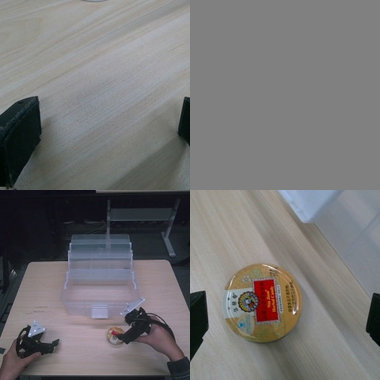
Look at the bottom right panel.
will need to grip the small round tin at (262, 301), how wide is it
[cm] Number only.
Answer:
6.7
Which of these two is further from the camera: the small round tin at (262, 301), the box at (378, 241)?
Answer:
box
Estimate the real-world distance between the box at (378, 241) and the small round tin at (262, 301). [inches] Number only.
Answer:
5.8
